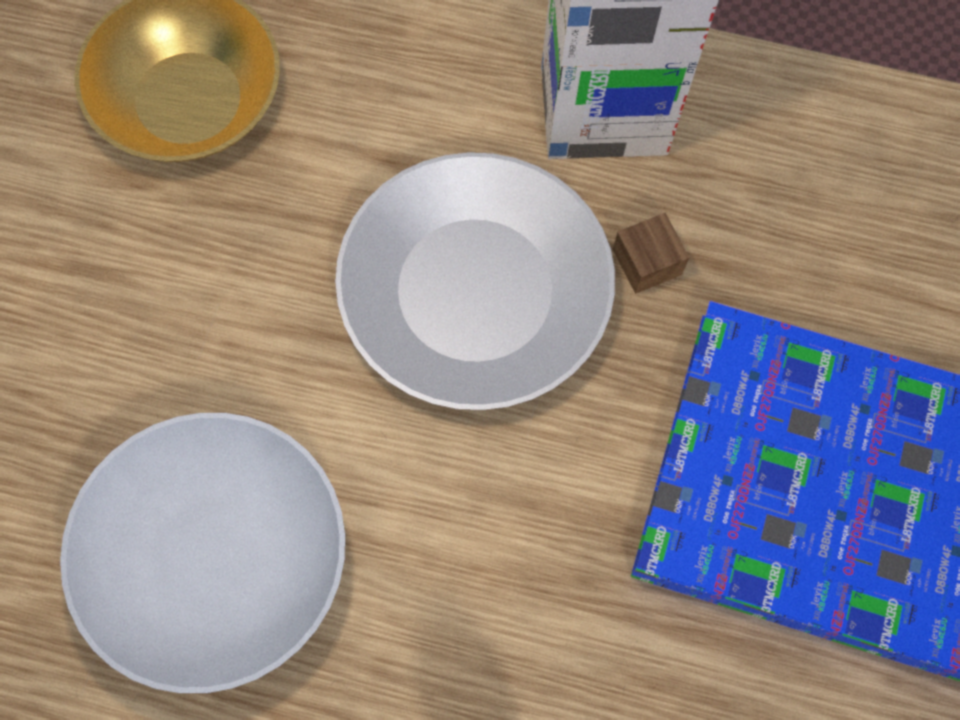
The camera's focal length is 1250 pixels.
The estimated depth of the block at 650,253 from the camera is 748 mm.
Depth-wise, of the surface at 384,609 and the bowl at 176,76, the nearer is the surface at 384,609.
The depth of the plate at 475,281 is 764 mm.
